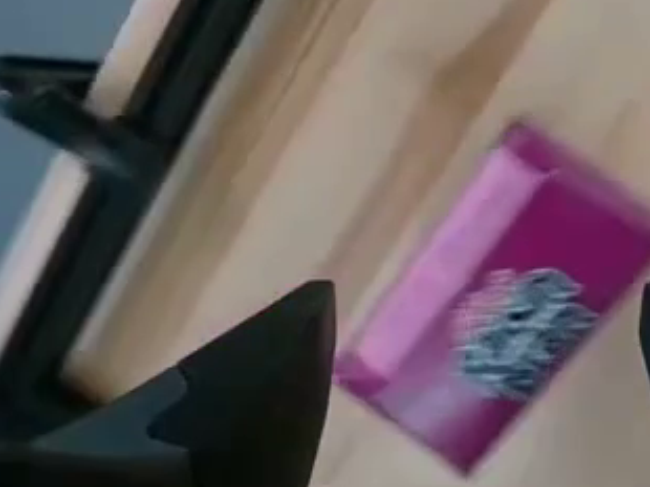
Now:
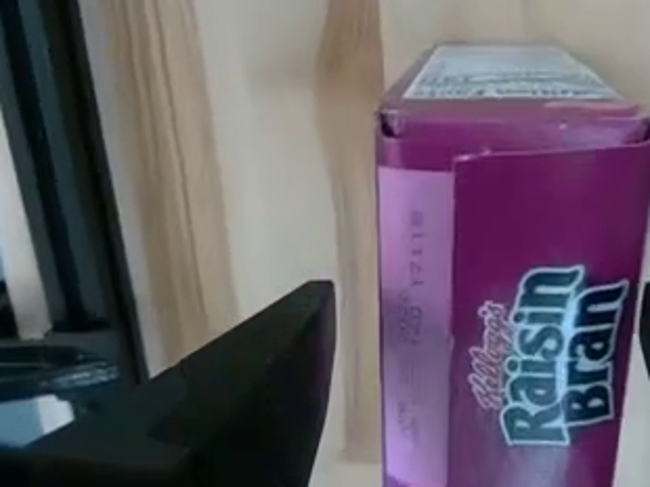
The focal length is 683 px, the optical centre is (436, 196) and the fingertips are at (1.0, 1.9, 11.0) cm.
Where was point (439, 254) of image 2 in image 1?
[494, 221]
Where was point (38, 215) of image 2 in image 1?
[168, 45]
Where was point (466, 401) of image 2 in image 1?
[446, 325]
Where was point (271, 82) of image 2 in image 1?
[401, 63]
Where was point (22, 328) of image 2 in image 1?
[89, 101]
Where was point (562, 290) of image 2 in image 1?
[557, 294]
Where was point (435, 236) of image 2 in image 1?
[500, 208]
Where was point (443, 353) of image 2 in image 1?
[452, 285]
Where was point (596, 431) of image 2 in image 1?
[512, 401]
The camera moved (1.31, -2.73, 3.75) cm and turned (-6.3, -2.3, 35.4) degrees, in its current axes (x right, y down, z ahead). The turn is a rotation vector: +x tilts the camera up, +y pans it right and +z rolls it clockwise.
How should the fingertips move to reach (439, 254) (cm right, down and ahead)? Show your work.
In image 1: (494, 221)
Lens distortion: small
With the camera's turn undone = (494, 221) rotated by (6.3, 2.3, -35.4) degrees = (502, 104)
Shift in y = 104 - 254 = -150 px
Pixels from centre = 104 - 196 = -92 px
Depth = (focal length * move down - pixels from centre * move ahead) / shift = (683 * (-2.73) - (-92) * 3.75) / (-150) = (-1864.59 - (-345)) / (-150) = -1519.59 / (-150) = 10.1 cm
Right of the camera = (x - centre x) * depth / focal length = (439 - 436) * 10.1 / 683 = 0.0 cm
Down from the camera = (y - centre y) * depth / focal length = (254 - 196) * 10.1 / 683 = 0.9 cm
From the fingertips = (right, down, depth) - fingertips = (0.0, 0.9, 10.1) - (1.0, 1.9, 11.0) = (-1.0, -1.0, -0.9) cm
Between the fingers? maybe
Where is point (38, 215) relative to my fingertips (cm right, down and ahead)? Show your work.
In image 1: (168, 45)
Lens distortion: small
With the camera's turn undone = (168, 45) rotated by (6.3, 2.3, -35.4) degrees = (134, 150)
Shift in x = 134 - 38 = 96 px
Pixels from centre = 134 - 436 = -302 px
Depth = (focal length * move right - pixels from centre * move ahead) / shift = (683 * 1.31 - (-302) * 3.75) / 96 = (894.73 - (-1132.5)) / 96 = 2027.23 / 96 = 21.1 cm
Right of the camera = (x - centre x) * depth / focal length = (38 - 436) * 21.1 / 683 = -12.3 cm
Down from the camera = (y - centre y) * depth / focal length = (215 - 196) * 21.1 / 683 = 0.6 cm
From the fingertips = (right, down, depth) - fingertips = (-12.3, 0.6, 21.1) - (1.0, 1.9, 11.0) = (-13.3, -1.3, 10.1) cm
Between the fingers? no
